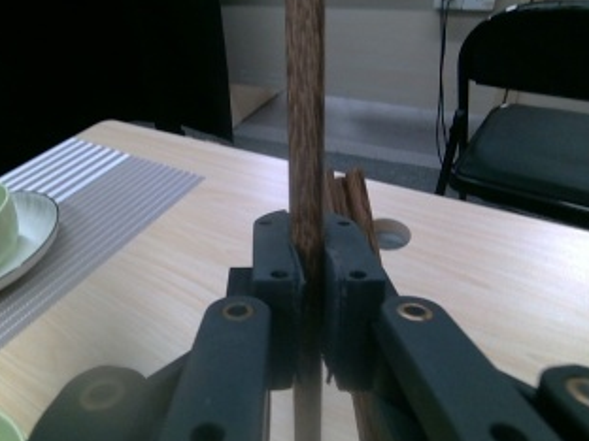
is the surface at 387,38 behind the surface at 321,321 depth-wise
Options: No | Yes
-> Yes
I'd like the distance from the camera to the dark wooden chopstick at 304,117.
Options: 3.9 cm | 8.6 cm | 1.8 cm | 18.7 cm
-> 8.6 cm
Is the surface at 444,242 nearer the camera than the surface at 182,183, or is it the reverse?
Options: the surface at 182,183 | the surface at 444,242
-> the surface at 444,242
